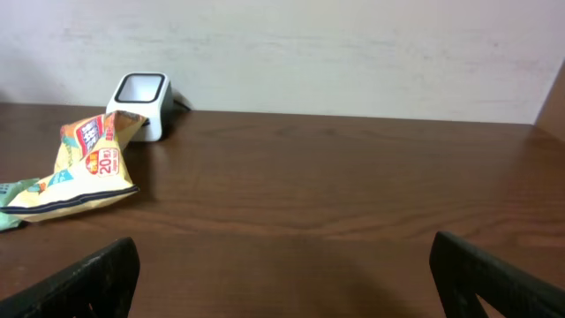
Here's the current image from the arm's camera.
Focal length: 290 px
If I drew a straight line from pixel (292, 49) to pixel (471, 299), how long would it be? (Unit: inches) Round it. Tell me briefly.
The segment joining pixel (292, 49) and pixel (471, 299) has a length of 21 in.
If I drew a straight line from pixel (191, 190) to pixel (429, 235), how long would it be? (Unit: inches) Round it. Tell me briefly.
The segment joining pixel (191, 190) and pixel (429, 235) has a length of 12 in.
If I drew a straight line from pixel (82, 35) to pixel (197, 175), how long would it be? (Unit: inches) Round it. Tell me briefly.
The segment joining pixel (82, 35) and pixel (197, 175) has a length of 15 in.
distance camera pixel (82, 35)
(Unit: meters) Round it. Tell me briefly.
Relative to the camera, pixel (82, 35) sits at a depth of 0.54 m.
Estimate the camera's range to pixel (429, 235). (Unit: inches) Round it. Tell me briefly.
Pixel (429, 235) lies at roughly 13 in from the camera.
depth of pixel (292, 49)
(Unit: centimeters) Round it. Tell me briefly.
From where the picture was taken, pixel (292, 49) is about 55 cm away.
